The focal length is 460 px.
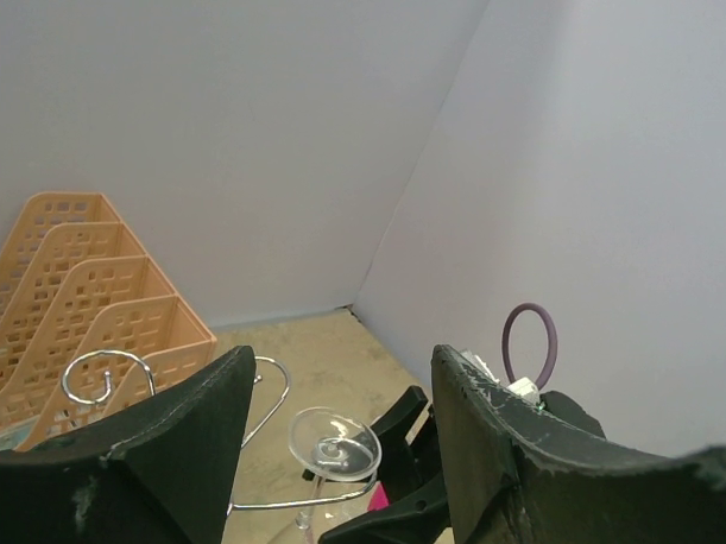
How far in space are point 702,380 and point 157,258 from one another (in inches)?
34.39

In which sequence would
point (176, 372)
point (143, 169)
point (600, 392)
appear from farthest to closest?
point (600, 392)
point (143, 169)
point (176, 372)

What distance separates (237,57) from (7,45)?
26.6 centimetres

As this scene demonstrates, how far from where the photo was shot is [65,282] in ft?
1.643

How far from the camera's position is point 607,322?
2.521ft

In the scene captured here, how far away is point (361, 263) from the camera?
44.16 inches

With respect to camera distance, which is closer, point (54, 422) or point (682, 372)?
point (54, 422)

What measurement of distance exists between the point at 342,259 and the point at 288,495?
0.542m

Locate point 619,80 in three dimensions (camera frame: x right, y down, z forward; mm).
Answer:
(415, -310, 737)

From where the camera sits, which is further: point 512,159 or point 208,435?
point 512,159

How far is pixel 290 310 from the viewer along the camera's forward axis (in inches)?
41.48

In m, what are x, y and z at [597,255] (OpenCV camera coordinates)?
(0.398, -0.027, 0.777)

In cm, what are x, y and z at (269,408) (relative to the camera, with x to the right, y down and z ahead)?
(-16.1, 23.3, 79.1)

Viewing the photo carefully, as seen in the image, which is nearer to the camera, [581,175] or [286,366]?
[581,175]

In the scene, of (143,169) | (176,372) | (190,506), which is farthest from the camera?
(143,169)

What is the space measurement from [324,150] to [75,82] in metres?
0.405

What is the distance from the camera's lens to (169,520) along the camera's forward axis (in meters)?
0.082

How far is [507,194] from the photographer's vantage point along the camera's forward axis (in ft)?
2.900

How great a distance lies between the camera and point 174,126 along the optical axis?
25.99 inches

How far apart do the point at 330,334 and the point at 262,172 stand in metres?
0.408

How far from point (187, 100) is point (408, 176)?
1.724 ft

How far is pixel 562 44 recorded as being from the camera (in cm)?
79.7

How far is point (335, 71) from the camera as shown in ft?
2.537
